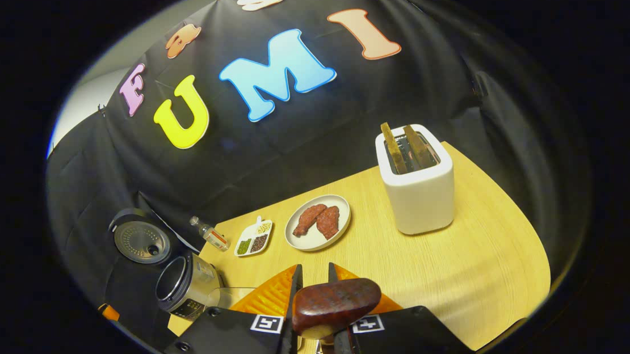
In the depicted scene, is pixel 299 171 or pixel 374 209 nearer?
pixel 374 209

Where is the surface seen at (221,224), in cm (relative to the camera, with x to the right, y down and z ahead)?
(-53.4, 29.6, 90.7)

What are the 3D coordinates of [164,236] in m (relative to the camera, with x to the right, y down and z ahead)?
(-0.479, 0.201, 0.398)

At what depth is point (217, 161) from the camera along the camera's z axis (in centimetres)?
71.5

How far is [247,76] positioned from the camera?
536 millimetres

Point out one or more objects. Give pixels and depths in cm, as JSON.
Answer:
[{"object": "small bottle", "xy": [209, 232], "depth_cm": 59.6}, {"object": "cooker", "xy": [184, 284], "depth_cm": 28.5}, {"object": "divided grain dish", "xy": [255, 237], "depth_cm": 59.7}, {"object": "white toaster", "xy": [416, 181], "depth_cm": 23.5}]

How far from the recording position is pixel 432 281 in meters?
0.20

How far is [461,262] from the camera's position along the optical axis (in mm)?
197

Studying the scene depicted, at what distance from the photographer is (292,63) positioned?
0.51 meters

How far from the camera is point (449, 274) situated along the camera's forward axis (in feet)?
0.64

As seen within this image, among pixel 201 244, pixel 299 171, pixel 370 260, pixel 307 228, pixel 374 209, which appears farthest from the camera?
pixel 201 244

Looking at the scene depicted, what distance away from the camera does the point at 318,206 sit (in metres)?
0.56

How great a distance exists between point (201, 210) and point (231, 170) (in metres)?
0.40

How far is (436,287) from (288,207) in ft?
1.94

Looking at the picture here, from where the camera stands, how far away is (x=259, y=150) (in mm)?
682

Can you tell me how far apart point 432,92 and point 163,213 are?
1605 mm

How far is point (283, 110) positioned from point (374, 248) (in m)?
0.56

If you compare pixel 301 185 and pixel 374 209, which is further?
pixel 301 185
